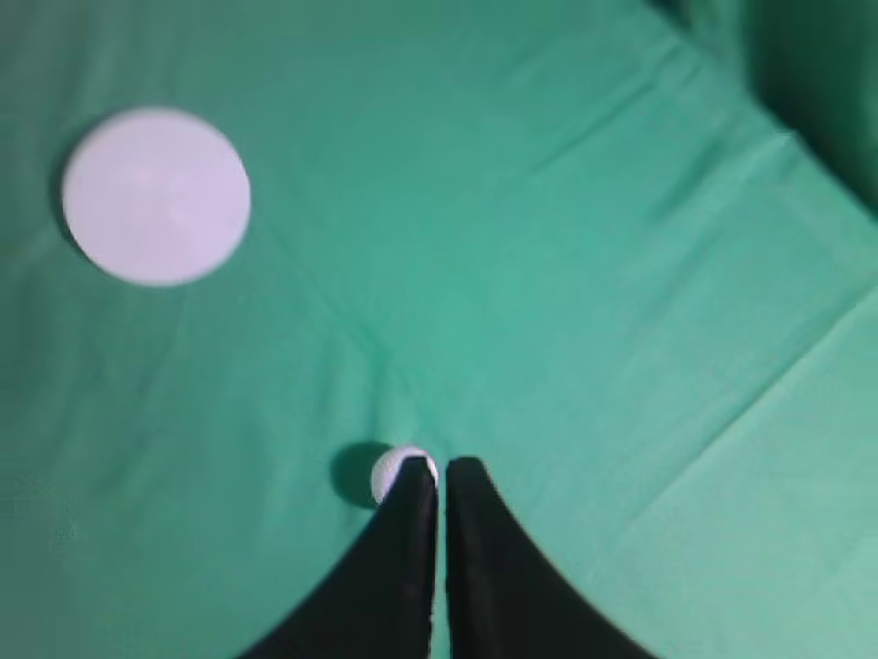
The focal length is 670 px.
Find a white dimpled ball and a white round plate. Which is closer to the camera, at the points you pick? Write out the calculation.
White dimpled ball: at (379, 481), depth ≈ 39.4 cm
White round plate: at (157, 184), depth ≈ 46.9 cm
Compare the depths: 39.4 < 46.9
Closer: white dimpled ball
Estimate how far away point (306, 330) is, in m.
0.45
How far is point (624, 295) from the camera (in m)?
0.48
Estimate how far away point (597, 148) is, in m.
0.52
